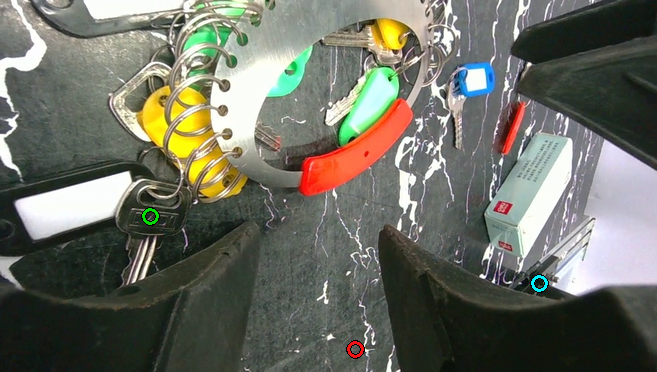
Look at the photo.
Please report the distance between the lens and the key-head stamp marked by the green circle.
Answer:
approximately 11.7 cm
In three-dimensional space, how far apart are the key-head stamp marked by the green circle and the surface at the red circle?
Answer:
approximately 17.3 cm
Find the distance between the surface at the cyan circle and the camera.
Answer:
approximately 46.0 cm
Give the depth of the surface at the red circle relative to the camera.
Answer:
approximately 23.0 cm
